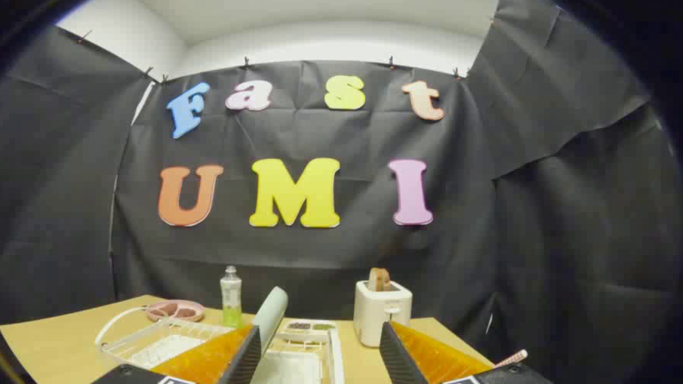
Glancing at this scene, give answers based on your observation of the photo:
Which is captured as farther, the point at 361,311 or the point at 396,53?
the point at 396,53

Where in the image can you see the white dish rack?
[303, 378]

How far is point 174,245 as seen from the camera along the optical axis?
2.629 feet

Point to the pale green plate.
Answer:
[270,316]

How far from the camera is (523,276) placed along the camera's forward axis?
676 millimetres

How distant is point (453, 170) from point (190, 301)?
121.7 centimetres

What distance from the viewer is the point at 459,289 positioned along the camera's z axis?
85.8 centimetres

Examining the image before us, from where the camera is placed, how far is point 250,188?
0.915 m

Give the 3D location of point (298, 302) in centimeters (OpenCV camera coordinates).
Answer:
(-15.3, 45.5, 79.7)

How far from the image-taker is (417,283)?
2.866ft

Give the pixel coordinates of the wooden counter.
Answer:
[55, 347]

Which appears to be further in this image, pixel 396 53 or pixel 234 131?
pixel 396 53

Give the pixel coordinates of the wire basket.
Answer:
[155,341]

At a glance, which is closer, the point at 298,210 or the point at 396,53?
the point at 298,210

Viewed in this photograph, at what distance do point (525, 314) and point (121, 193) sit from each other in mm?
1791

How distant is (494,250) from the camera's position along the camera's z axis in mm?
888

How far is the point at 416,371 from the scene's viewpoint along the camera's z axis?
0.241 ft

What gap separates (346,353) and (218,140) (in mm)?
1021

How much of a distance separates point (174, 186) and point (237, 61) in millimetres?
897

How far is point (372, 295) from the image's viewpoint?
0.522 m

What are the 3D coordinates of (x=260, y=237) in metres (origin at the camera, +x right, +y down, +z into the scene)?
(-0.296, 0.187, 0.862)
